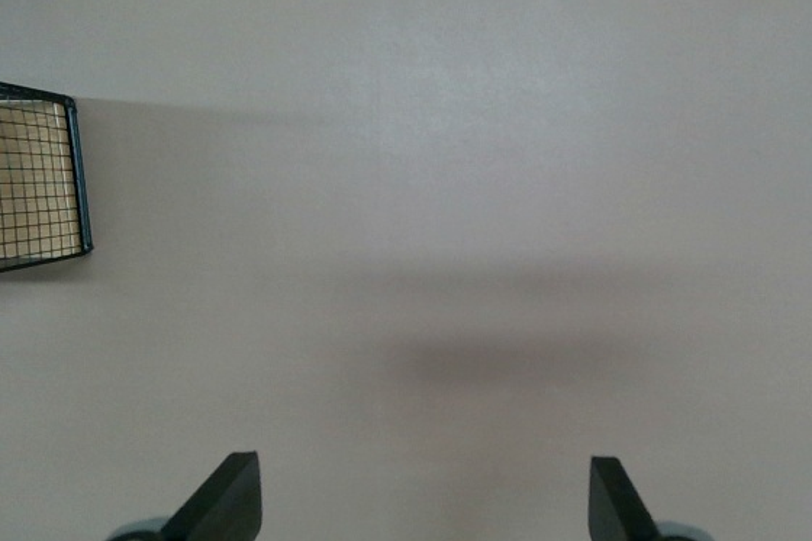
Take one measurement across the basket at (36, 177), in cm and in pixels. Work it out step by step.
True size ~ 16.2 cm
Opposite edges: (46, 92), (46, 261)
Size in the image = 261 - 92 = 169 px
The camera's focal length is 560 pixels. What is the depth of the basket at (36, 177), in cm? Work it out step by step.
Distance = focal length * true size / size in the image = 560 * 16.2 / 169 = 53.7 cm
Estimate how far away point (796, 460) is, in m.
0.600
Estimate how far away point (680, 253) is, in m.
0.569
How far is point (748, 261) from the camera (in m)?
0.568
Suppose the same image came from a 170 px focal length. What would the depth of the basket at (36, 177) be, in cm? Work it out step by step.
Distance = focal length * true size / size in the image = 170 * 16.2 / 169 = 16.3 cm
